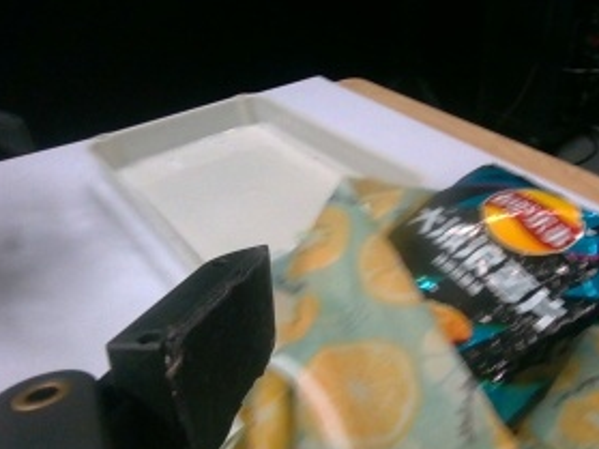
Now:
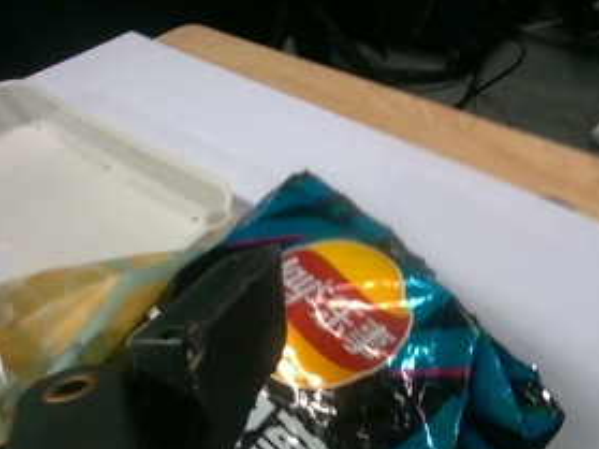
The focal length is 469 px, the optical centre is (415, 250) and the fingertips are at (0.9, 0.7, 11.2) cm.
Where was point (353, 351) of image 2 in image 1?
[548, 239]
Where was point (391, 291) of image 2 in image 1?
[573, 213]
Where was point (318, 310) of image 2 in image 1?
[529, 217]
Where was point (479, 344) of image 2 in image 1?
out of view
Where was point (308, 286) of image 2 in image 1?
[521, 206]
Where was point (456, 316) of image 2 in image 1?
out of view
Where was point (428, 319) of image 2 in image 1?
[594, 229]
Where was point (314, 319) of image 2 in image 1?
[525, 222]
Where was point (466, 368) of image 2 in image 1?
out of view
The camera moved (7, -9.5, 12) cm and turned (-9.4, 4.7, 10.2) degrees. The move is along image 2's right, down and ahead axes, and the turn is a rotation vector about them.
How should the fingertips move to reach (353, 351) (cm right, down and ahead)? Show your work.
In image 1: (548, 239)
Lens distortion: small
With the camera's turn undone = (548, 239) rotated by (9.4, -4.7, -10.2) degrees = (499, 142)
Parallax in y = 142 − 351 = -209 px
Pixels from centre = 142 − 250 = -108 px
Depth = (focal length × move down − pixels from centre × move ahead) / parallax = (469 × (-9.5) − (-108) × 12) / (-209) = (-4455.5 − (-1296)) / (-209) = -3159.5 / (-209) = 15.1 cm
Right of the camera = (x − centre x) × depth / focal length = (353 − 415) × 15.1 / 469 = -2.0 cm
Down from the camera = (y − centre y) × depth / focal length = (351 − 250) × 15.1 / 469 = 3.3 cm
Offset = (right, down, depth) − fingertips = (-2.0, 3.3, 15.1) − (0.9, 0.7, 11.2) = (-2.9, 2.6, 3.9) cm
Between the fingers? no
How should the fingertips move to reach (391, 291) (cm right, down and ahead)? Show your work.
In image 1: (573, 213)
Lens distortion: small
With the camera's turn undone = (573, 213) rotated by (9.4, -4.7, -10.2) degrees = (520, 111)
Parallax in y = 111 − 291 = -180 px
Pixels from centre = 111 − 250 = -139 px
Depth = (focal length × move down − pixels from centre × move ahead) / parallax = (469 × (-9.5) − (-139) × 12) / (-180) = (-4455.5 − (-1668)) / (-180) = -2787.5 / (-180) = 15.5 cm
Right of the camera = (x − centre x) × depth / focal length = (391 − 415) × 15.5 / 469 = -0.8 cm
Down from the camera = (y − centre y) × depth / focal length = (291 − 250) × 15.5 / 469 = 1.4 cm
Offset = (right, down, depth) − fingertips = (-0.8, 1.4, 15.5) − (0.9, 0.7, 11.2) = (-1.7, 0.7, 4.3) cm
Between the fingers? no
